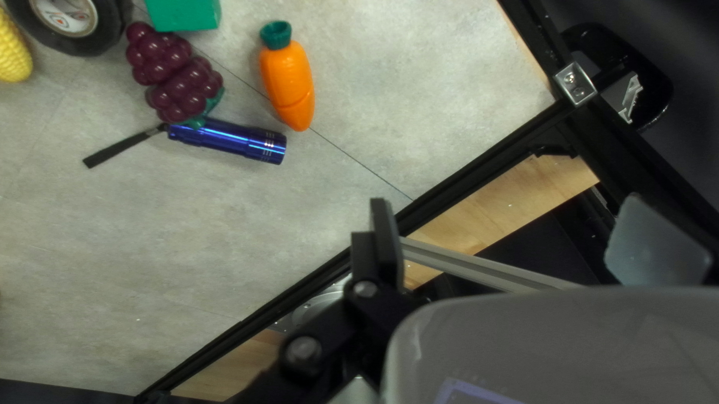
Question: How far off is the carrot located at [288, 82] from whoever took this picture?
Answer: 27.1cm

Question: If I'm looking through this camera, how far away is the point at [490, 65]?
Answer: 31.9cm

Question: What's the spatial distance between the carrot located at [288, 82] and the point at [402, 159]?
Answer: 14.6cm

